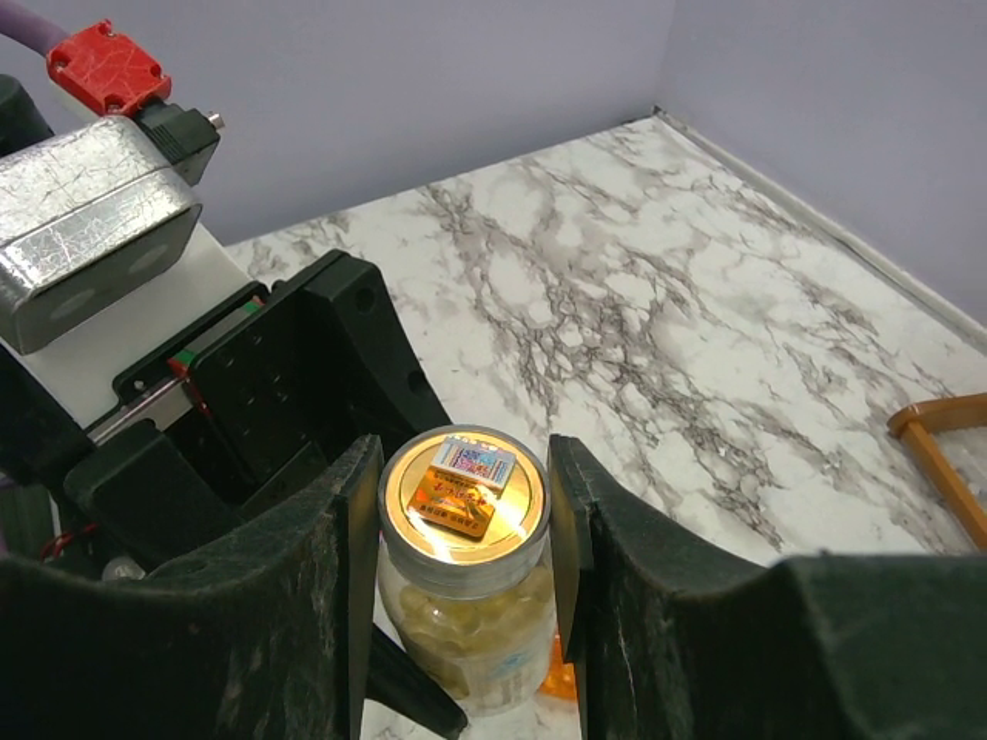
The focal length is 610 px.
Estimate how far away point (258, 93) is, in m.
0.60
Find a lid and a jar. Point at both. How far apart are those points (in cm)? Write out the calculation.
Lid: pixel (457, 566), depth ≈ 12.6 cm
Jar: pixel (468, 600), depth ≈ 13.6 cm
Gap in the image plane ≈ 1.1 cm
Depth gap = 13.6 − 12.6 = 1.0 cm
Straight-line distance = √(gap in the image plane² + depth gap²) = √(1.1² + 1.0²) = 1.5 cm
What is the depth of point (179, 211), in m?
0.12
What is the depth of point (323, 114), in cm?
65.2
